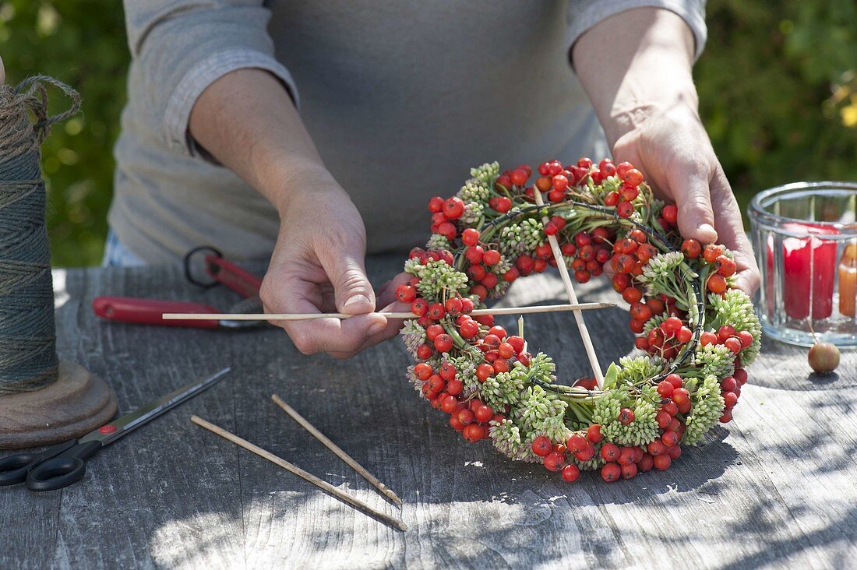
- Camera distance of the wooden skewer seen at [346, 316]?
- approx. 75.6 centimetres
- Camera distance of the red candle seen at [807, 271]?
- approx. 86.0 centimetres
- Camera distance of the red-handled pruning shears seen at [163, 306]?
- approx. 91.5 centimetres
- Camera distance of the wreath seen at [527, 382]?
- approx. 73.1 centimetres
